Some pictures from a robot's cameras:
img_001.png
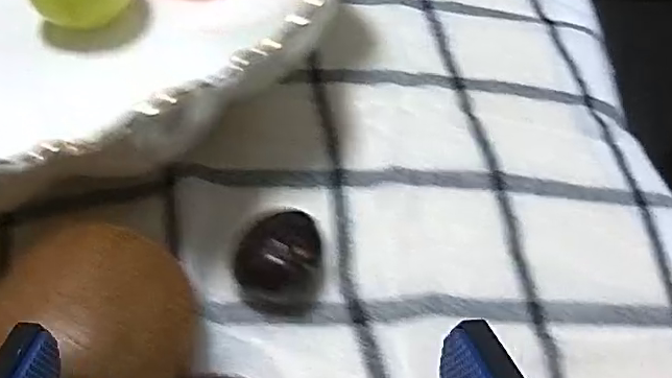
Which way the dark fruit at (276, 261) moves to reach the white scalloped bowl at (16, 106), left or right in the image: left.
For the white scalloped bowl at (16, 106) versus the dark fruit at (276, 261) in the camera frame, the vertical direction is up.
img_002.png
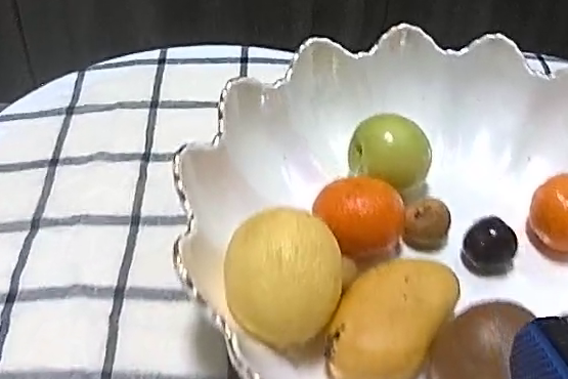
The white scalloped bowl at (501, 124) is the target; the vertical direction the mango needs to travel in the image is up.
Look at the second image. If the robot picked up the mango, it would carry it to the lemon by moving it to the left in the frame.
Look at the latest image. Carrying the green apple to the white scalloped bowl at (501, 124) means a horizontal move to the right in the frame.
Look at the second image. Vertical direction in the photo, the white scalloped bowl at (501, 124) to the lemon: down.
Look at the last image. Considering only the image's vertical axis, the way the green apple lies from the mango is up.
